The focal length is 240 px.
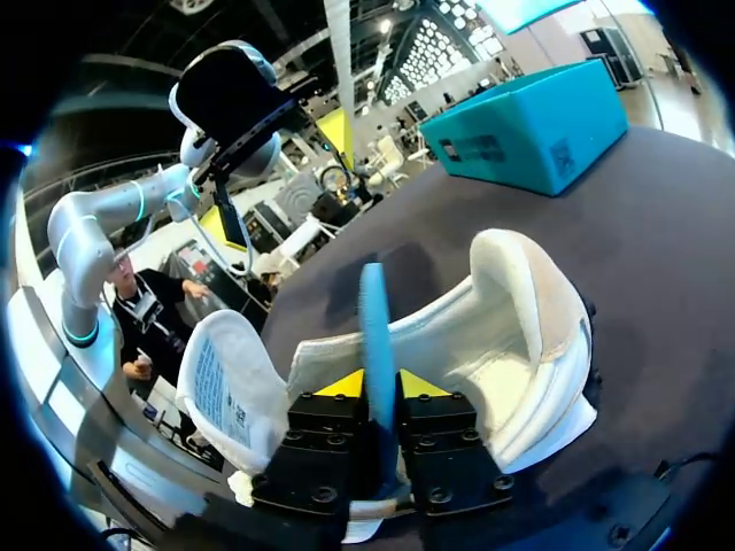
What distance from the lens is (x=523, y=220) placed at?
255mm

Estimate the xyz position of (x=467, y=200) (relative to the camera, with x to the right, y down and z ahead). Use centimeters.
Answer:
(14.6, -14.2, 38.5)

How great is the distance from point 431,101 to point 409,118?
841 millimetres

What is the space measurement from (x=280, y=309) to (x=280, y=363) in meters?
0.264

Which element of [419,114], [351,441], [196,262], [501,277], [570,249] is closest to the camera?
[351,441]

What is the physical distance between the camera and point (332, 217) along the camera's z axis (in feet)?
8.178

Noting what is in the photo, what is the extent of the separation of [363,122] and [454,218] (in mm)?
7257

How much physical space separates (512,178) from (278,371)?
0.498 metres

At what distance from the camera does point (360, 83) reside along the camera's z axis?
528.2cm

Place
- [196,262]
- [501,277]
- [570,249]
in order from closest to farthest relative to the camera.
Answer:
[501,277] < [570,249] < [196,262]

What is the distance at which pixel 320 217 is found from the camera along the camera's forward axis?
251.9cm

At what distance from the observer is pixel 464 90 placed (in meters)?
4.795

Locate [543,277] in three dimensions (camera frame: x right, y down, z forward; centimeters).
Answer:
(5.9, -0.2, 7.5)

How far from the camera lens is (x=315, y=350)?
4.37 inches

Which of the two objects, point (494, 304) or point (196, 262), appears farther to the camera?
point (196, 262)

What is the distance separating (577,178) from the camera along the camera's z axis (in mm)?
229

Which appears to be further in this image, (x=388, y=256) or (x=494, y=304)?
(x=388, y=256)

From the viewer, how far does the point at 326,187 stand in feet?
9.650

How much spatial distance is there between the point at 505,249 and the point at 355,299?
32.0cm

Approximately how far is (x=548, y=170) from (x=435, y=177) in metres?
0.415

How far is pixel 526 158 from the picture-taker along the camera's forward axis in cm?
24.2

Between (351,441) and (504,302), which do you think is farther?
(504,302)

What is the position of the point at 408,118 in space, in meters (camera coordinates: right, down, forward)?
(0.698, -4.649, 5.718)
